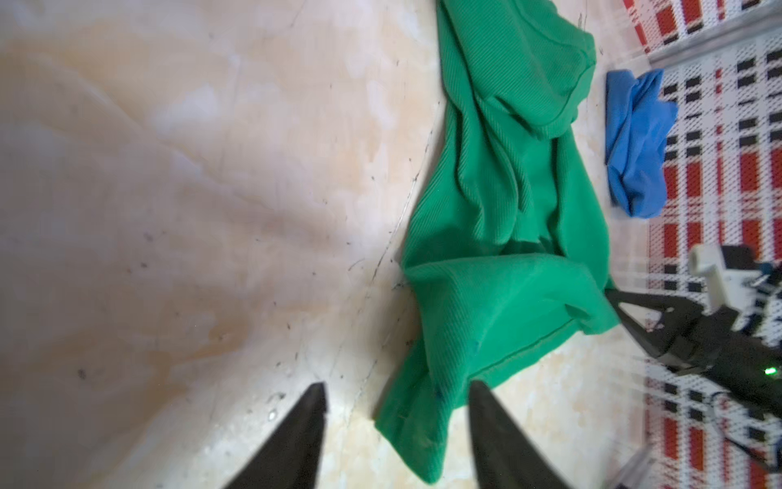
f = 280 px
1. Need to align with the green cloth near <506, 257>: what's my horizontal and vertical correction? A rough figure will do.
Move 67 millimetres to the right and 8 millimetres up to align with the green cloth.
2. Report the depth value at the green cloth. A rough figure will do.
Roughly 160 millimetres from the viewpoint.
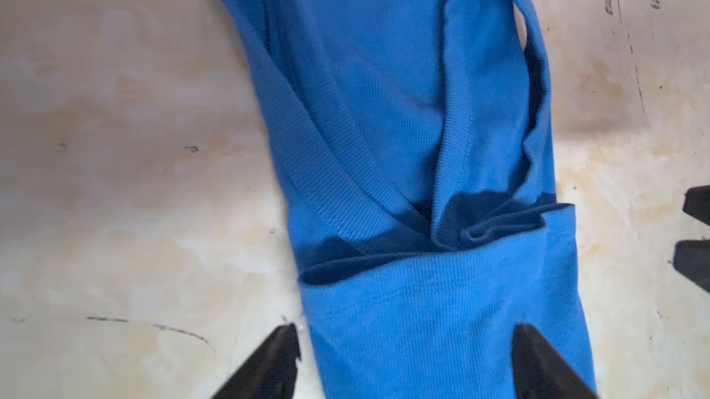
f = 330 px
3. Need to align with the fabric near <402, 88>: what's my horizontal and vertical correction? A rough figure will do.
Move 3 millimetres to the right and 31 millimetres up to align with the fabric near <402, 88>.
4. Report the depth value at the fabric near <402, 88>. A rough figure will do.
Roughly 205 millimetres from the viewpoint.
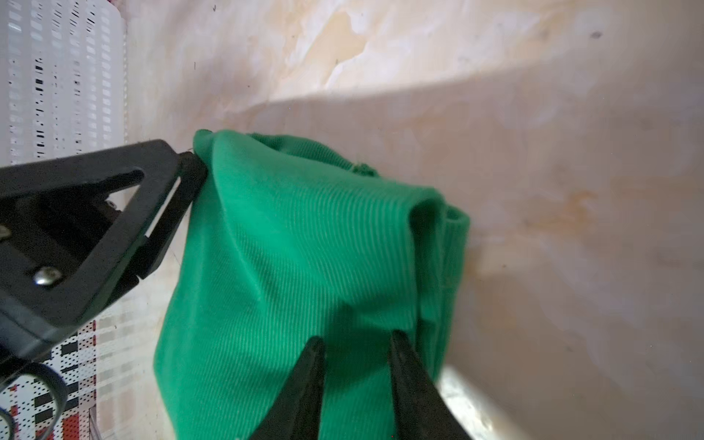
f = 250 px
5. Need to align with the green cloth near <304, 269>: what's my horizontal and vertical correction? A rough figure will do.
Move 20 millimetres to the left and 22 millimetres up to align with the green cloth.
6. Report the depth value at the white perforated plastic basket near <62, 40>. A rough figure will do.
Roughly 276 millimetres from the viewpoint.
